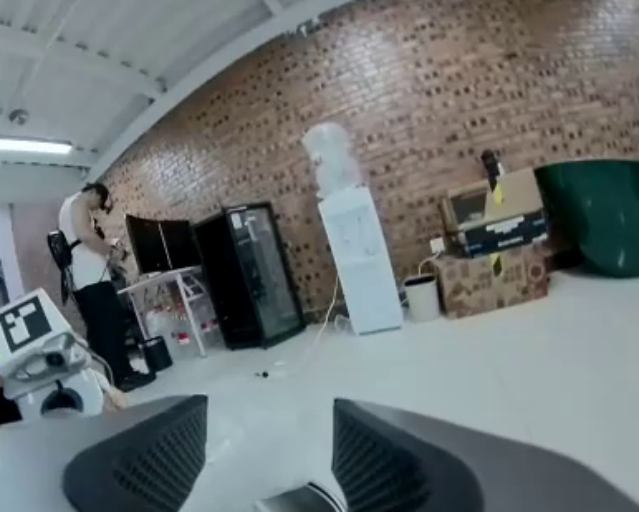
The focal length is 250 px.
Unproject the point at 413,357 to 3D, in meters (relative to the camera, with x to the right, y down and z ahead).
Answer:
(0.435, 0.446, 1.072)

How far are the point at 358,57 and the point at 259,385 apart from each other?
2.321m

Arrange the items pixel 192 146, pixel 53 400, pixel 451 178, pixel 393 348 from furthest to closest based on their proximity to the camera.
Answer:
pixel 192 146 → pixel 451 178 → pixel 393 348 → pixel 53 400

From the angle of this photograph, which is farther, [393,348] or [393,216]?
[393,216]

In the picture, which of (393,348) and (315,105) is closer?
(393,348)

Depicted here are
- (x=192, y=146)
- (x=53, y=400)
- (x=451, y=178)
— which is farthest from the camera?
(x=192, y=146)

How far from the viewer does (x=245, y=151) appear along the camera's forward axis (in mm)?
1961

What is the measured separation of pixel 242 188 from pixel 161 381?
164.8 cm

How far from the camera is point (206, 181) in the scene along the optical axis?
82.03 inches

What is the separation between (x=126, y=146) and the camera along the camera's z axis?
91.01 inches

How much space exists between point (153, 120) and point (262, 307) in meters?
2.365

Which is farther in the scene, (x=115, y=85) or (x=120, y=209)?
(x=120, y=209)

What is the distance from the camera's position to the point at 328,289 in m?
1.947

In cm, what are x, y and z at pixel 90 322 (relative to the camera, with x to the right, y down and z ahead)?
(-160.4, 45.1, 126.7)

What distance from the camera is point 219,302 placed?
5.941 feet

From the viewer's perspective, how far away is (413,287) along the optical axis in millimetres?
1435

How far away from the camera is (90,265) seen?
49.51 inches

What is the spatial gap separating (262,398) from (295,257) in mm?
1168

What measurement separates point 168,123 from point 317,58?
5.223 feet

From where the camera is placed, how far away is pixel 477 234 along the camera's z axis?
1.289 metres

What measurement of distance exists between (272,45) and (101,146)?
255.3 centimetres

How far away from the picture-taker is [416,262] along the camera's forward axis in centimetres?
175.3

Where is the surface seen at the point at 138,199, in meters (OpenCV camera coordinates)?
(-2.008, -0.686, 2.338)
